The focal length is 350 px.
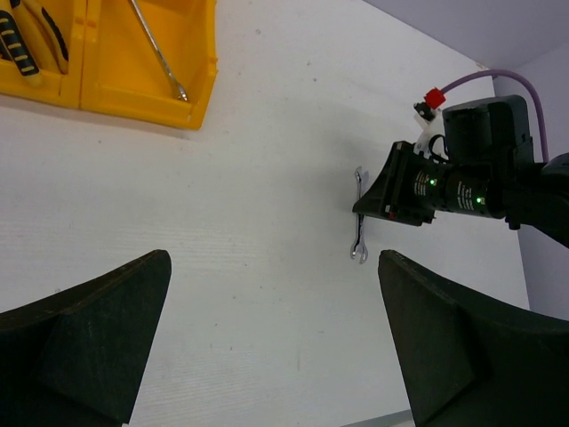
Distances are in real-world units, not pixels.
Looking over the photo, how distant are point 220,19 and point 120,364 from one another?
1.599 ft

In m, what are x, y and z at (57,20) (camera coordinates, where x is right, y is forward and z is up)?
(-0.240, 0.359, 0.207)

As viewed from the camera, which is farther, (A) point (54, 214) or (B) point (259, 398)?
(B) point (259, 398)

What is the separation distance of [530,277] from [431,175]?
0.538 meters

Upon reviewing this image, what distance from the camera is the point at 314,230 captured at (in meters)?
0.476

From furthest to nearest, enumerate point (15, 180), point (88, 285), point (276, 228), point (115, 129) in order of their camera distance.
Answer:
1. point (276, 228)
2. point (115, 129)
3. point (15, 180)
4. point (88, 285)

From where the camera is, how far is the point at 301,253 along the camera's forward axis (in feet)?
1.503

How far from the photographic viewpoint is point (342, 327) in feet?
1.526

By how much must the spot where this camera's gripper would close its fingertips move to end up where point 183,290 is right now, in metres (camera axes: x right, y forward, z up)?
(-0.105, 0.222, -0.061)

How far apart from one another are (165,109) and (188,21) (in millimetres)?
140

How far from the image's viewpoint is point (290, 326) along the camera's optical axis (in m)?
0.427

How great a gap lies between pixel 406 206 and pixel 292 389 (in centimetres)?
26.1

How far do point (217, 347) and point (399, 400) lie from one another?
0.943 feet

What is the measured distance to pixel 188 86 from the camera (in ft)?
1.307

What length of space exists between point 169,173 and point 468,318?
366 millimetres

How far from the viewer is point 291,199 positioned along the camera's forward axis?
468 millimetres

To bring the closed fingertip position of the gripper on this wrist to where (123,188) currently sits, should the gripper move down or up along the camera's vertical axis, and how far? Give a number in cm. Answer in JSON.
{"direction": "up", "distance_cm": 4.8}

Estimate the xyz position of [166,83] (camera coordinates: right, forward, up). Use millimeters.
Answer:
(-142, 409, 160)

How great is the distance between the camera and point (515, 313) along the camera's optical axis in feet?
0.254

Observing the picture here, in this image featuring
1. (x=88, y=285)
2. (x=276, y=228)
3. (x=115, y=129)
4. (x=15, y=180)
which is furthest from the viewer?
(x=276, y=228)

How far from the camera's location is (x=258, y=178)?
449 millimetres

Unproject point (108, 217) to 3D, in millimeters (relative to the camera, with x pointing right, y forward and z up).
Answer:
(-180, 349, 1)

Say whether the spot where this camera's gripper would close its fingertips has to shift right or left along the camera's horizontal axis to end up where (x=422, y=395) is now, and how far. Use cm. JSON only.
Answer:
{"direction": "right", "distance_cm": 4.6}

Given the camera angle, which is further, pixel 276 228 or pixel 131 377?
pixel 276 228

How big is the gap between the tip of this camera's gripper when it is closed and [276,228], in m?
0.297

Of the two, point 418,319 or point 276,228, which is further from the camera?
point 276,228

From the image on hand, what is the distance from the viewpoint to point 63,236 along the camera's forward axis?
326 millimetres
